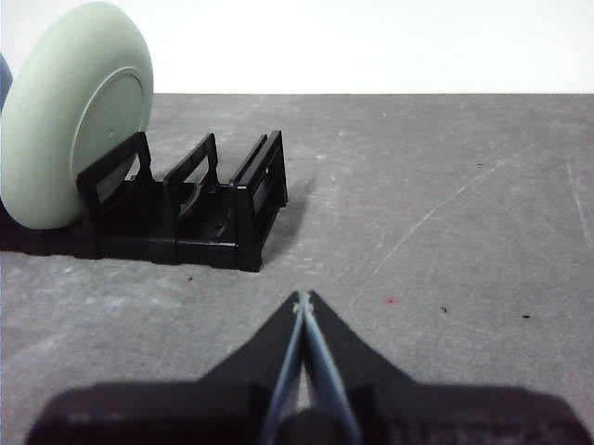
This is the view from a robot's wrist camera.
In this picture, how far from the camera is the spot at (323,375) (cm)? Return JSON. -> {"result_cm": 9.2}
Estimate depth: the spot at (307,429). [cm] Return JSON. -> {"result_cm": 17.6}
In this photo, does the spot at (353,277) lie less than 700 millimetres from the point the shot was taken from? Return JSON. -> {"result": true}
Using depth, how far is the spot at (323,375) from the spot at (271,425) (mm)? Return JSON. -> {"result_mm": 19}
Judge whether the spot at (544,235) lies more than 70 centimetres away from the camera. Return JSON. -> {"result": false}
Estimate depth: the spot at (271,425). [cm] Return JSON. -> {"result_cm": 7.6}
